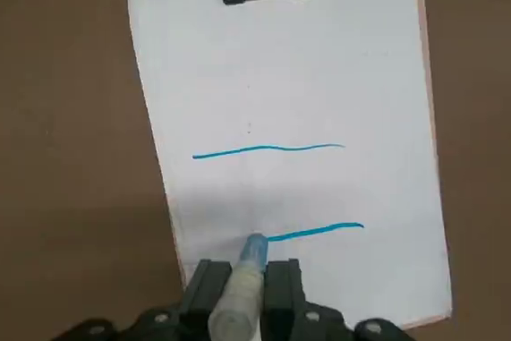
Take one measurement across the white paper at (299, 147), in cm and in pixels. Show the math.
True size ≈ 22.1 cm
Endpoints: (158, 161), (434, 135)
Size in pixels = √((434 − 158)² + (161 − 135)²) = 277 px
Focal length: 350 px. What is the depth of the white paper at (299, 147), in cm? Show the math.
Depth = focal length × true size / size in pixels = 350 × 22.1 / 277 = 27.9 cm
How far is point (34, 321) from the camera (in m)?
0.247
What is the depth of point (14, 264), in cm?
24.1
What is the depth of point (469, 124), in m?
0.294
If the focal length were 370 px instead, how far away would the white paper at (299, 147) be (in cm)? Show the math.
Depth = focal length × true size / size in pixels = 370 × 22.1 / 277 = 29.5 cm
